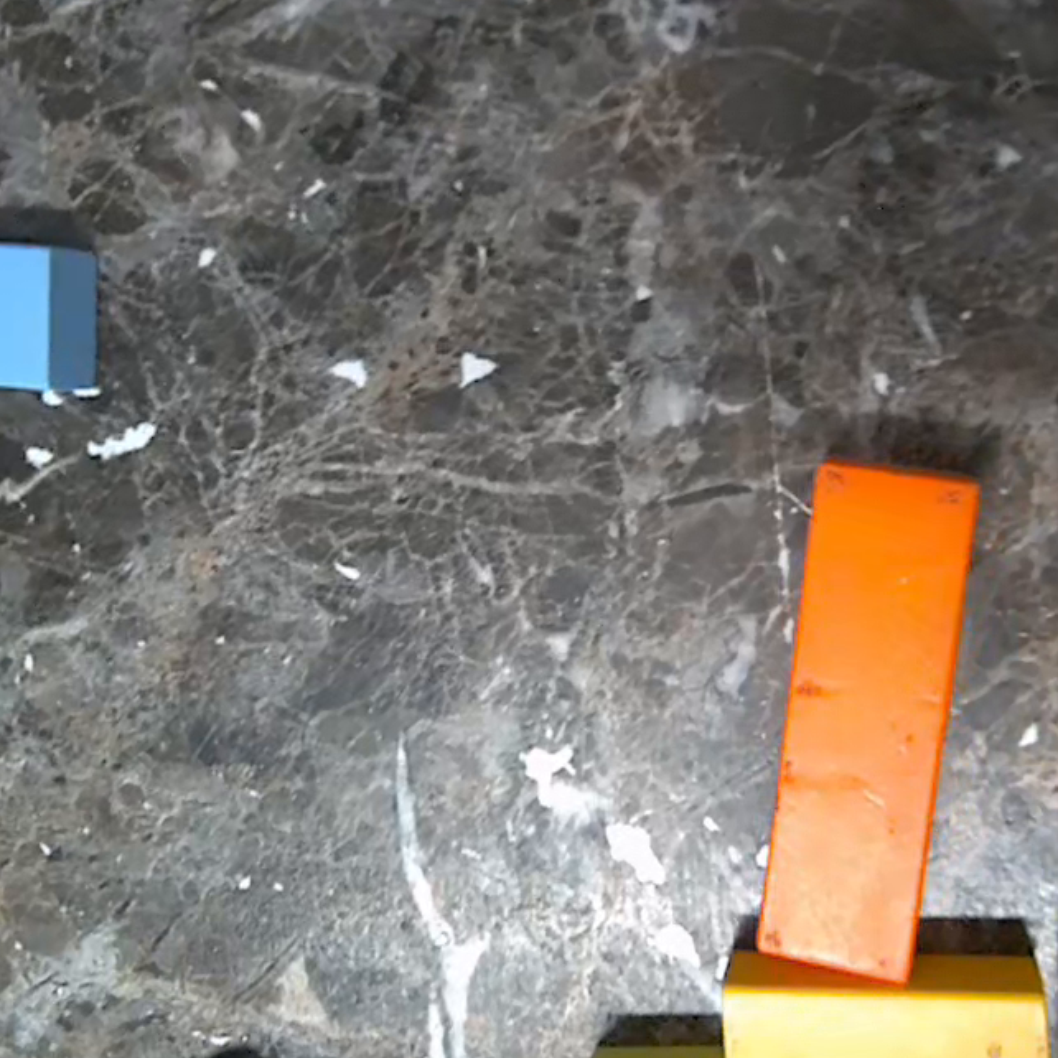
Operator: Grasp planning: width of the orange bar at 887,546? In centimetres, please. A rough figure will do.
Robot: Just about 3 cm.
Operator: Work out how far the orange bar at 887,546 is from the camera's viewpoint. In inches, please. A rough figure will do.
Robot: Looks like 8 in.
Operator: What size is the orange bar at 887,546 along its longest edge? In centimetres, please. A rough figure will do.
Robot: Best guess, 9 cm.
